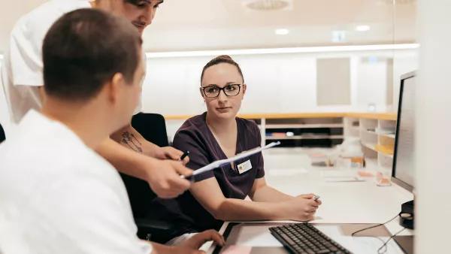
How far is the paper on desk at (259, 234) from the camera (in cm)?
113.0
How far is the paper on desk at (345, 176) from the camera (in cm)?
253.7
